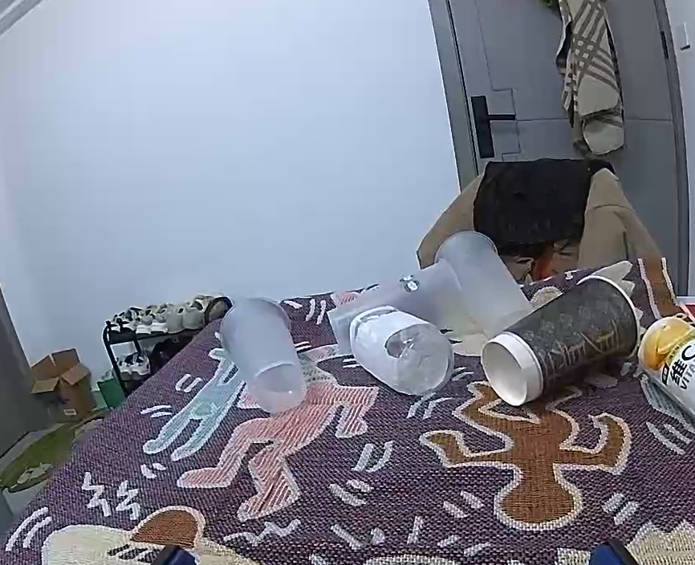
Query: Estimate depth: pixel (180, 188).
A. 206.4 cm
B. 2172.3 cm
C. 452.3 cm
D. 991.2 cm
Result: A
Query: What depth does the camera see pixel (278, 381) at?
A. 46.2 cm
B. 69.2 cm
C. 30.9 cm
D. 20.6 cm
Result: A
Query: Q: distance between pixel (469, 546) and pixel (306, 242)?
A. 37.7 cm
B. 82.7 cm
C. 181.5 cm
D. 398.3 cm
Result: C
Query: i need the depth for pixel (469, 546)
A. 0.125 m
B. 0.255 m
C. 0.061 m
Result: B
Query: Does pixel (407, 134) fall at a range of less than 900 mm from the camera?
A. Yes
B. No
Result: B
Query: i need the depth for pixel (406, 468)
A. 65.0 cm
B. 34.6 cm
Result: B
